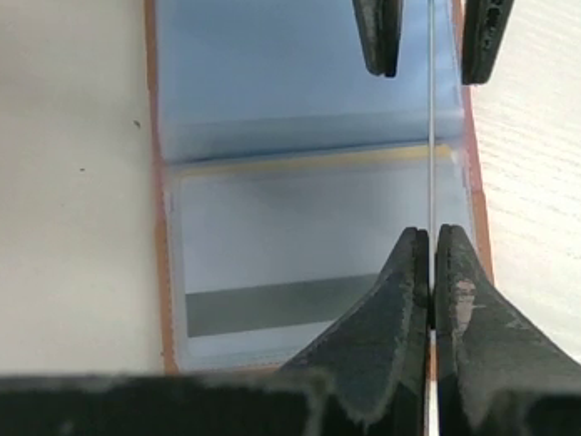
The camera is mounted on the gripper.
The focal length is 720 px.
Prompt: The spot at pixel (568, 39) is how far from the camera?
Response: ~23.9cm

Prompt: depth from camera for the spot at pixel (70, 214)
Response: ~24.1cm

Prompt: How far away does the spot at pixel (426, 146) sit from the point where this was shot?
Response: ~22.9cm

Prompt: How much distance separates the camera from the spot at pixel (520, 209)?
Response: ~23.6cm

